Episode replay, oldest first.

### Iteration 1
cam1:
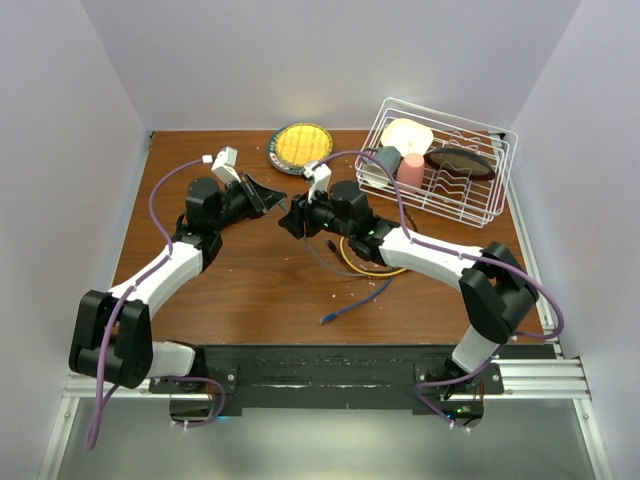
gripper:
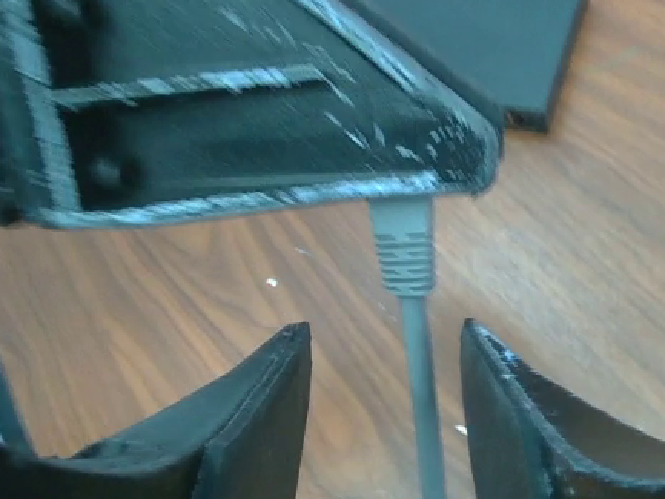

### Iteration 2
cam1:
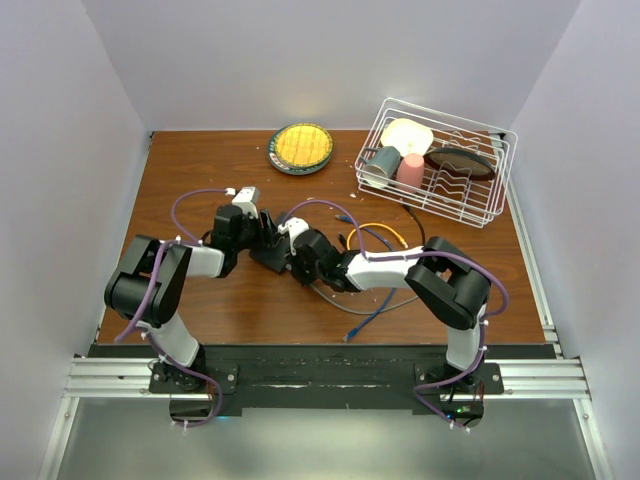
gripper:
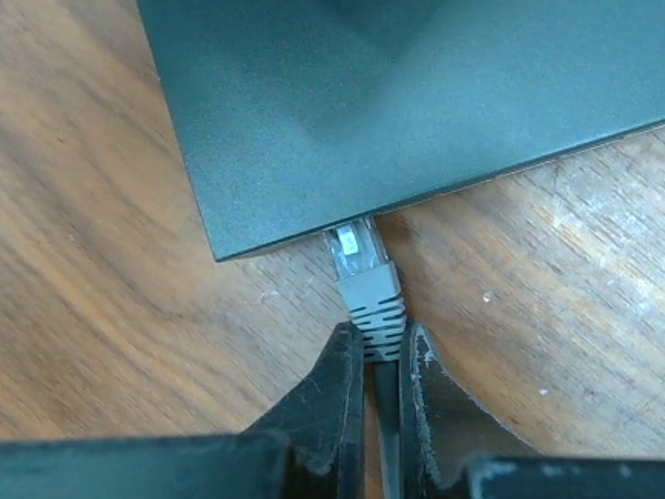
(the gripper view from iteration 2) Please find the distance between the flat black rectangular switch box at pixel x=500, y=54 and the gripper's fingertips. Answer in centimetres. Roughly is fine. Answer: approx 7 cm
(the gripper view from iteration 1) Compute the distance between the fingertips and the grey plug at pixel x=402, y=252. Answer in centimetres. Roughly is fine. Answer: 3 cm from the fingertips.
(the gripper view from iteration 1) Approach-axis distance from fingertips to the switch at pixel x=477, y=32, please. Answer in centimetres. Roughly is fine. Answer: The switch at pixel x=477, y=32: 25 cm.
